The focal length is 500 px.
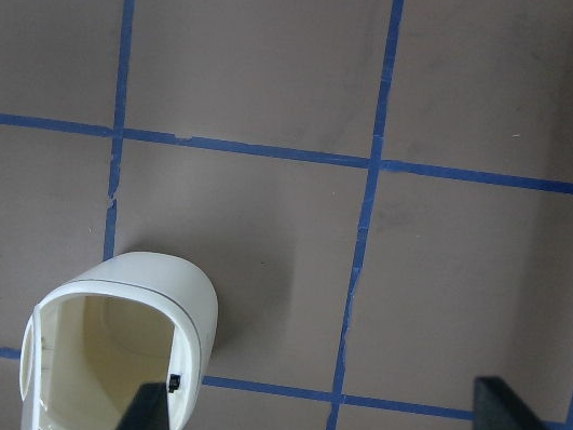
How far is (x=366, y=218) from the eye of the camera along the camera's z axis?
1.553 feet

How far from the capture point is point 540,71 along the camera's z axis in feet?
1.457

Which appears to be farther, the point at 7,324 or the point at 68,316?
the point at 7,324

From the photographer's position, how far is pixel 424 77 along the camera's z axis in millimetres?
448

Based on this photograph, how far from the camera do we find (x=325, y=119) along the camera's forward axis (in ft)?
1.503

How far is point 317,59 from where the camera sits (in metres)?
0.449

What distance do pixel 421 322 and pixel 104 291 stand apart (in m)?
0.298

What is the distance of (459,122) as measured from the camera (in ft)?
1.491

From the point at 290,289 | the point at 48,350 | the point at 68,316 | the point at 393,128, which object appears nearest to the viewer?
the point at 48,350

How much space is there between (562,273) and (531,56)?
205 mm

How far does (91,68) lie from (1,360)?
1.021ft

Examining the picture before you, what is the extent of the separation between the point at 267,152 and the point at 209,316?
0.514ft

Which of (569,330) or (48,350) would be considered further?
(569,330)

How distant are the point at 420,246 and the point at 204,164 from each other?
219 millimetres

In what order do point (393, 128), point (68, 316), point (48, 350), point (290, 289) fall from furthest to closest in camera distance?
point (290, 289) → point (393, 128) → point (68, 316) → point (48, 350)

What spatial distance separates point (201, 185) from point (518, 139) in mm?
296

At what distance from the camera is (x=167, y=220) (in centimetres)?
48.0

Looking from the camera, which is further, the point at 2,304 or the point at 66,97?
the point at 2,304

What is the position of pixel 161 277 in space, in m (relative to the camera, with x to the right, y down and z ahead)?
(-0.100, 0.050, 0.401)

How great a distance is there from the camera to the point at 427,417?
50.7 centimetres

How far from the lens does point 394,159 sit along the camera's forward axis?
1.517 feet

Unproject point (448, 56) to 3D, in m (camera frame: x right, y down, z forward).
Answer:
(0.145, -0.142, 0.444)

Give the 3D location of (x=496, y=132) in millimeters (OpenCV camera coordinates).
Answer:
(192, -76, 455)
